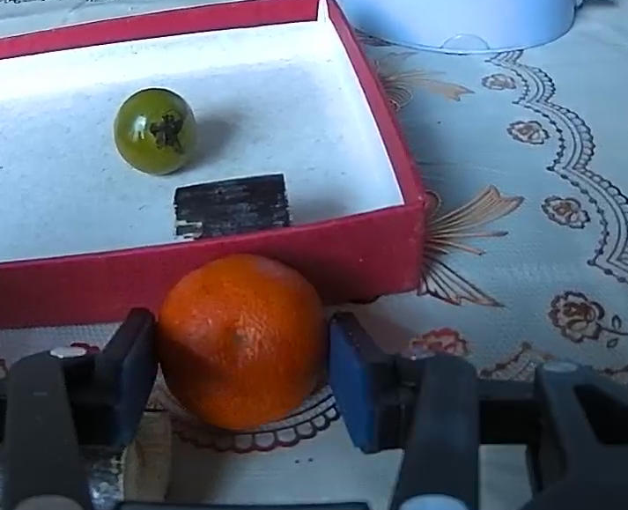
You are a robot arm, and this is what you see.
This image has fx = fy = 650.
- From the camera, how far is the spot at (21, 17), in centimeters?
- 45.4 centimeters
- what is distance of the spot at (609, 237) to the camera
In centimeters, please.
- 21.7 centimeters
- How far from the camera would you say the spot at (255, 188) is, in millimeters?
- 195 millimeters
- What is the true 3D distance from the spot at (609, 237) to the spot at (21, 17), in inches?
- 17.6 inches
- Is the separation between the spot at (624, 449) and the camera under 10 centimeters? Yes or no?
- yes
